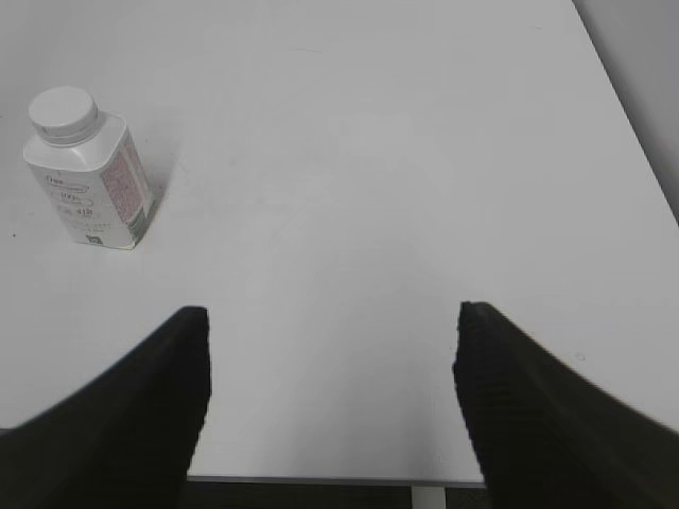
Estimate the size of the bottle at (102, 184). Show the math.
Actual size ≈ 12.7 cm
Edge pixels: (43, 91), (138, 242)
Size in pixels = √((138 - 43)² + (242 - 91)²) = 178 px
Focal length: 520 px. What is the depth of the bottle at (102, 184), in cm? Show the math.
Depth = focal length × actual size / size in pixels = 520 × 12.7 / 178 = 37.1 cm
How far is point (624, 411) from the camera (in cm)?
7.7
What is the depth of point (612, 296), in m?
0.412
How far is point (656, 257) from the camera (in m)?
0.436
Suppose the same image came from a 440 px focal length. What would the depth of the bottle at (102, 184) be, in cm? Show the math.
Depth = focal length × actual size / size in pixels = 440 × 12.7 / 178 = 31.4 cm
